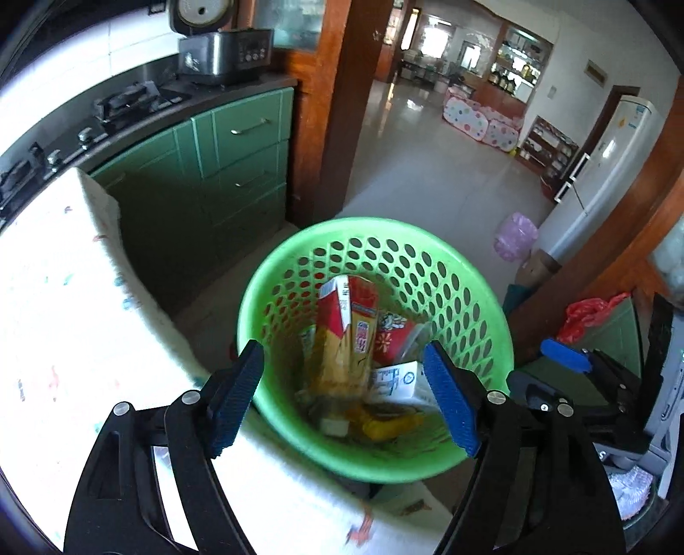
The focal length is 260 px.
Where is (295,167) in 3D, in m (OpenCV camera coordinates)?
(-0.206, -0.455, 1.032)

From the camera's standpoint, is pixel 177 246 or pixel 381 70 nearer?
pixel 177 246

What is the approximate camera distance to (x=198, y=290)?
0.966 meters

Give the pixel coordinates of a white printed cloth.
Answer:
[56,308]

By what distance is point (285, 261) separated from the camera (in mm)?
255

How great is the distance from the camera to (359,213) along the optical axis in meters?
1.475

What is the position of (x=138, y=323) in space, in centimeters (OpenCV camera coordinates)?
(-16.9, 4.0, 16.6)

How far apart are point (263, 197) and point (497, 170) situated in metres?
2.593

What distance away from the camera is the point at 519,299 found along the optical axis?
1244 millimetres

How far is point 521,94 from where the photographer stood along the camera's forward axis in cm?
270.7

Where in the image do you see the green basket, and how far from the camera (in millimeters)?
[466,299], 298 millimeters

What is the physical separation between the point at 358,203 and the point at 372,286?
1292 millimetres

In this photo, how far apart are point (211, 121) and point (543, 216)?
2818mm

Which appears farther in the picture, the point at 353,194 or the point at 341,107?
the point at 353,194

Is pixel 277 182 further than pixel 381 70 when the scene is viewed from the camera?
No

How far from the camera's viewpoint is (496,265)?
1457mm

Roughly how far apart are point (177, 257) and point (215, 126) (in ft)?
1.468

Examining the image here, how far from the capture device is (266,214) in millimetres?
1085

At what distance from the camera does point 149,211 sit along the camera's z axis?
56.5 cm

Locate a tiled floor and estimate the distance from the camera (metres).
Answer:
(428, 179), 1.874 metres
